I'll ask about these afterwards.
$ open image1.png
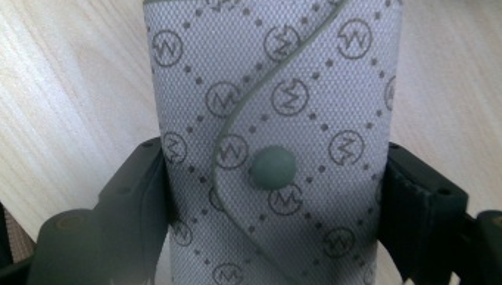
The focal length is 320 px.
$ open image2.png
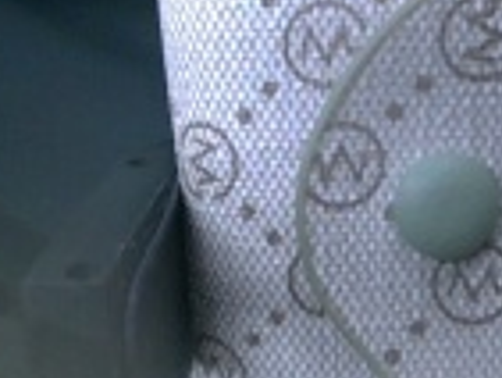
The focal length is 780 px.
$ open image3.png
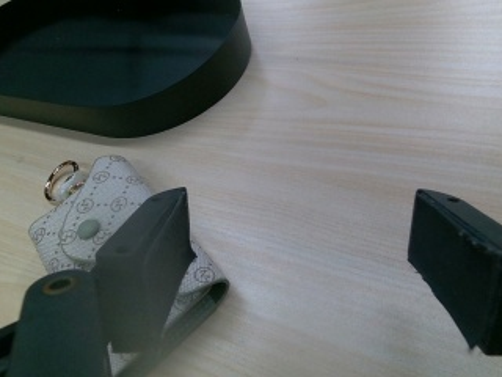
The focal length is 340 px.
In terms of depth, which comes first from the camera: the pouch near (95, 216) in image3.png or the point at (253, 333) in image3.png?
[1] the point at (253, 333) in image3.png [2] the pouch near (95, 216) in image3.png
[1]

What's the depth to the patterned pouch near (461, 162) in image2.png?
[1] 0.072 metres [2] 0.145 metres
[1]

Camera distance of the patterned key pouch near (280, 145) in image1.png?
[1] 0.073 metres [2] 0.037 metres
[1]

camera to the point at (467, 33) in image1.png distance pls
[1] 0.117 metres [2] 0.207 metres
[1]

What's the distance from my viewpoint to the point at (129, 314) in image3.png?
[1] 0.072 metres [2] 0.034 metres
[1]

